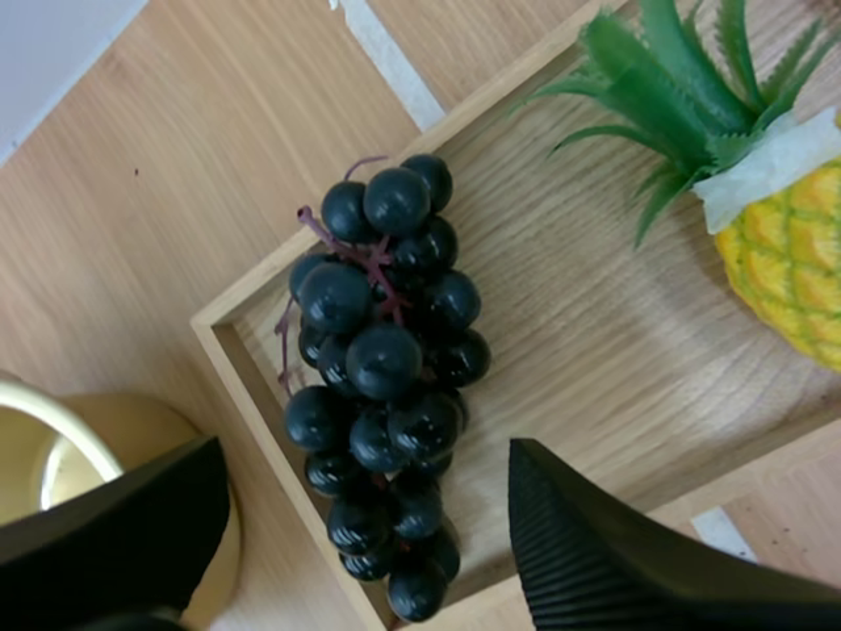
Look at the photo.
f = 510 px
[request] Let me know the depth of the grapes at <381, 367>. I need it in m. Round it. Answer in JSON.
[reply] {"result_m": 0.14}
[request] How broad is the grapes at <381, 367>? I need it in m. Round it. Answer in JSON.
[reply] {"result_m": 0.02}
